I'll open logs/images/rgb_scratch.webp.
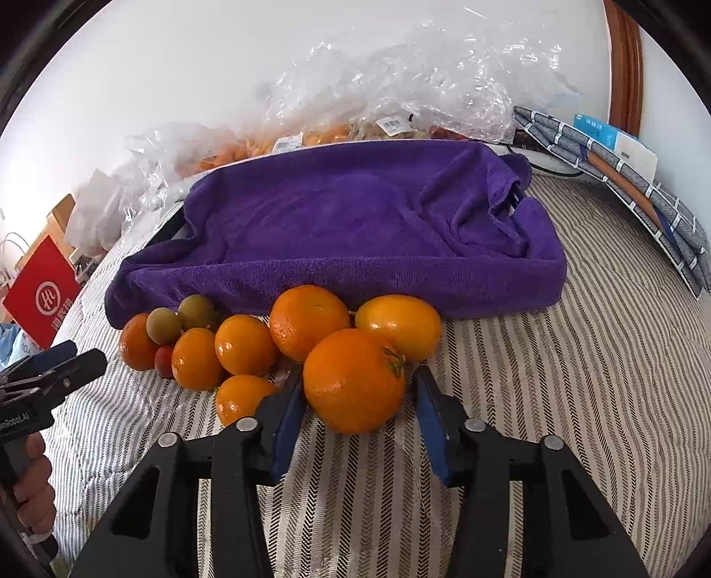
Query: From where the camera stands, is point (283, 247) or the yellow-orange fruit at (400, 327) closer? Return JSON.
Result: {"result": "yellow-orange fruit at (400, 327)"}
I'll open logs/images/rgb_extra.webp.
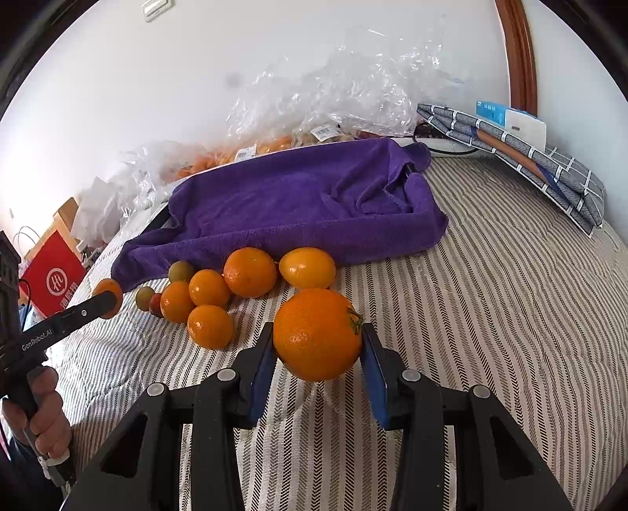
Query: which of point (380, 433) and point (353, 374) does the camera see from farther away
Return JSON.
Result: {"result": "point (353, 374)"}
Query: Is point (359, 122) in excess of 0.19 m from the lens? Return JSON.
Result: {"result": true}
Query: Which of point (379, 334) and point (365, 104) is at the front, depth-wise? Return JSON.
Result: {"result": "point (379, 334)"}
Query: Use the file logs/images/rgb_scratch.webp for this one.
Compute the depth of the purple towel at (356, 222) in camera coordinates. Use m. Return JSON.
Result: {"result_m": 0.211}
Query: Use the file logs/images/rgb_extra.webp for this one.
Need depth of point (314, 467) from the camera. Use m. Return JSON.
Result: {"result_m": 0.091}
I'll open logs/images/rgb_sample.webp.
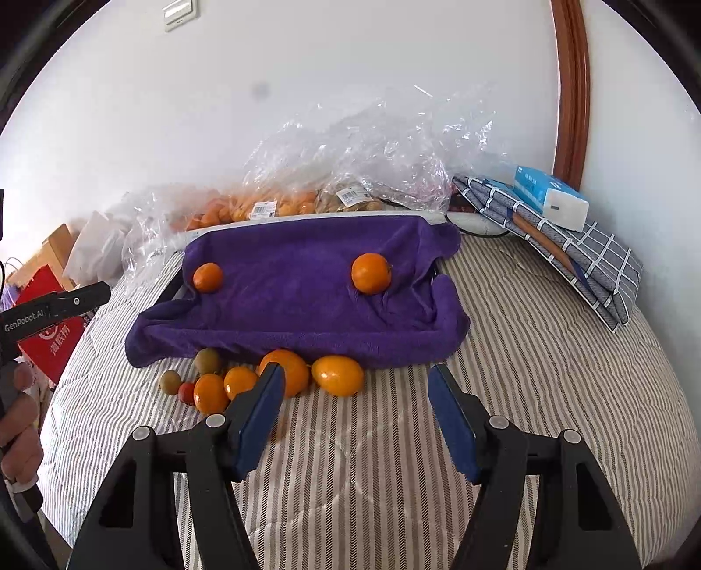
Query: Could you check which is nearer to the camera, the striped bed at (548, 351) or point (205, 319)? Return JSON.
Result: {"result": "striped bed at (548, 351)"}
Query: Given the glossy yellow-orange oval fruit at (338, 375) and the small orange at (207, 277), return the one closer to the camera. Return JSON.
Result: {"result": "glossy yellow-orange oval fruit"}
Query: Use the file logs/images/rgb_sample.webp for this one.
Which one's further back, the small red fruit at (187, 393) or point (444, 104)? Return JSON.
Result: {"result": "point (444, 104)"}
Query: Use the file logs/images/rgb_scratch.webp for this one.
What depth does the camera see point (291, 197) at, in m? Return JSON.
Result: {"result_m": 0.261}
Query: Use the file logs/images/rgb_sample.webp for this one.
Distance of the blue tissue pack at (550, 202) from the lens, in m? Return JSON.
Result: {"result_m": 0.305}
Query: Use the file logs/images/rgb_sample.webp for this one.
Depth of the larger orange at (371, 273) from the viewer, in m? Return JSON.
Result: {"result_m": 0.265}
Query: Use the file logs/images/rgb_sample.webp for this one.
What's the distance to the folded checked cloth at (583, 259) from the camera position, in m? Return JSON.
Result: {"result_m": 0.229}
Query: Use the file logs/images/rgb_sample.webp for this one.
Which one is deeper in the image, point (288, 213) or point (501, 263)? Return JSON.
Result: {"result": "point (288, 213)"}
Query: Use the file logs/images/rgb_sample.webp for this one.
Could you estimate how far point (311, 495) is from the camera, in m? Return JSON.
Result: {"result_m": 0.149}
